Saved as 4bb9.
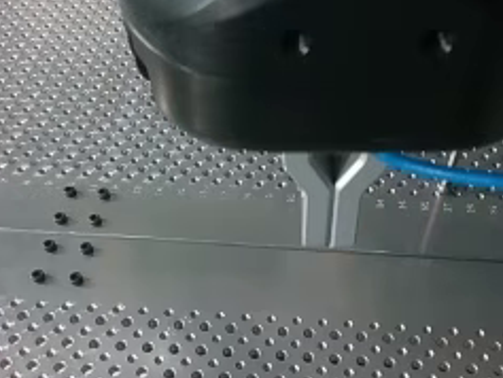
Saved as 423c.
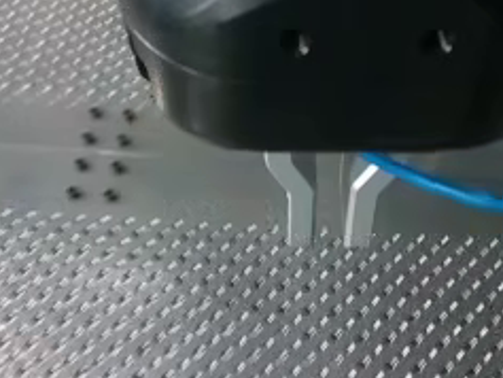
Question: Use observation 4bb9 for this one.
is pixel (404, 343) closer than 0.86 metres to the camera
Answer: Yep

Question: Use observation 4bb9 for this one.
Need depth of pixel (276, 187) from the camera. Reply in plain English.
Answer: Looking through the camera, pixel (276, 187) is about 0.587 metres away.

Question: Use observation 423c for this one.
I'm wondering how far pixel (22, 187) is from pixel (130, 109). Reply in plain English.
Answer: Pixel (130, 109) and pixel (22, 187) are 0.120 metres apart.

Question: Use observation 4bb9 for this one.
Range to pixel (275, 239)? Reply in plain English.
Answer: The estimated depth of pixel (275, 239) from the camera is 0.548 metres.

